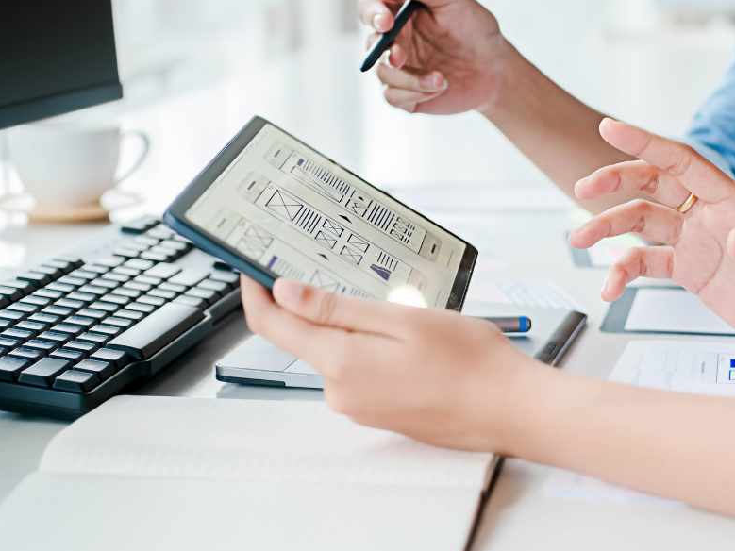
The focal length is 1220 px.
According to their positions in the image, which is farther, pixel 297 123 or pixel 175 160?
pixel 297 123

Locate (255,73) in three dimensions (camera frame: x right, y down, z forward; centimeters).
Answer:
(-32, -57, 348)

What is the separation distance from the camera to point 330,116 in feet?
9.20

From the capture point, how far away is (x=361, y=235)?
783mm

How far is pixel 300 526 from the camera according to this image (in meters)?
0.57

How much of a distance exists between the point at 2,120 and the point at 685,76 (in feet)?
11.3

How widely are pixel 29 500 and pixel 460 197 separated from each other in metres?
0.94

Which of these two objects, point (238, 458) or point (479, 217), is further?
point (479, 217)

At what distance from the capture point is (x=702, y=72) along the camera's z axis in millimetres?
4230

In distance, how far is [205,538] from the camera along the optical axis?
1.84 feet

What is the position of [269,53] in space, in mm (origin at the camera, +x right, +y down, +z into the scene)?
(-318, -727, 4022)

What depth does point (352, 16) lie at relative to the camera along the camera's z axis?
4.46 meters

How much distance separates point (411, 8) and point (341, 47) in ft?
10.4

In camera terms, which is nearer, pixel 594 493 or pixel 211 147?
pixel 594 493

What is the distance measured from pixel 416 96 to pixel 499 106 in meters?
0.10

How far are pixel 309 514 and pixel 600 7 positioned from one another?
210 inches

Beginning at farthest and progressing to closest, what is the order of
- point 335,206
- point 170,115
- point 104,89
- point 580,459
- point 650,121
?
point 650,121 → point 170,115 → point 104,89 → point 335,206 → point 580,459

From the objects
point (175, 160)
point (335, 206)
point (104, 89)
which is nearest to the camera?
point (335, 206)

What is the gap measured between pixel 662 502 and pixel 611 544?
0.05 m

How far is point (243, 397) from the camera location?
0.77 meters

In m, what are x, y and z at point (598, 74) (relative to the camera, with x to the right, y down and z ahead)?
(0.82, -0.72, 4.28)

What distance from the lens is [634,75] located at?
13.8ft

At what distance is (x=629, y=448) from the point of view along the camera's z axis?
1.95 feet
